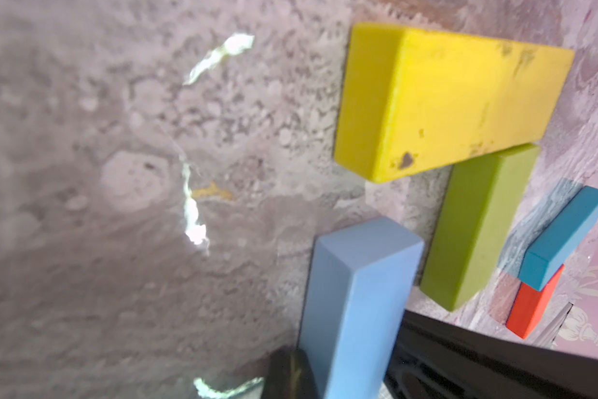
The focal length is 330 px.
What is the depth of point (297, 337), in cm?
9.7
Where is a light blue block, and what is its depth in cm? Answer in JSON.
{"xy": [366, 259], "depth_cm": 7.9}
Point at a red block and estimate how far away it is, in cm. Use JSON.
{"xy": [530, 305], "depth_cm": 24.9}
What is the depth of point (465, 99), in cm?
7.6
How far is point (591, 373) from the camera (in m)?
0.089
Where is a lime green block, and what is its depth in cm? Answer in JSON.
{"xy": [488, 181], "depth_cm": 10.6}
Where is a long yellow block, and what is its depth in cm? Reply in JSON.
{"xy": [446, 98], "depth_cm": 7.1}
